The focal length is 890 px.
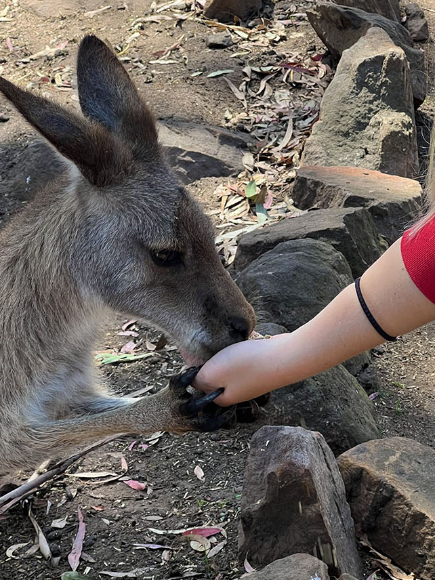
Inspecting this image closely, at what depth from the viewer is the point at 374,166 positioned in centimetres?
416

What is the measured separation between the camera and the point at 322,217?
3572mm

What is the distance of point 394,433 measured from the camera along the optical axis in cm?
310

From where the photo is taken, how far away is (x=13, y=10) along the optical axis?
609 cm

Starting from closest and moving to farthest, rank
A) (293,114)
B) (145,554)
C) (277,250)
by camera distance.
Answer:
(145,554)
(277,250)
(293,114)

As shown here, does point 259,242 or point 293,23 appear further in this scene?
point 293,23

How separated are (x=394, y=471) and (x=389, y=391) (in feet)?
2.53

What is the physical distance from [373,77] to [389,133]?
0.35m

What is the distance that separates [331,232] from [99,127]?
4.53 feet

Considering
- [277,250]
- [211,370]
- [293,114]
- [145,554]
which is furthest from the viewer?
[293,114]

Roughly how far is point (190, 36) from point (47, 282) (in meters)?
3.66

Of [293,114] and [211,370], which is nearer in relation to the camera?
[211,370]

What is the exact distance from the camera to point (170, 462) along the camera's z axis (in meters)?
3.07

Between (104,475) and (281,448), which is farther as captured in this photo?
(104,475)

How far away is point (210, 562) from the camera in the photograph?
2.64 m

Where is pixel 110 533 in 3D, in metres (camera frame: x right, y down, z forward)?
(-0.34, 0.78, 2.88)

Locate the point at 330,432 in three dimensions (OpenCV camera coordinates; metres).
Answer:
(0.36, 0.45, 2.84)

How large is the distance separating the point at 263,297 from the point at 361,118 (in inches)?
60.8

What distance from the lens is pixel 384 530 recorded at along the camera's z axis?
8.41ft

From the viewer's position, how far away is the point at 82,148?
2265mm

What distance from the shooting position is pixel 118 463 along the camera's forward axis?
3.15 m

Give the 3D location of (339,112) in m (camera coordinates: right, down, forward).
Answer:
(0.60, -0.87, 4.34)

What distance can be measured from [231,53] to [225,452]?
10.5 ft
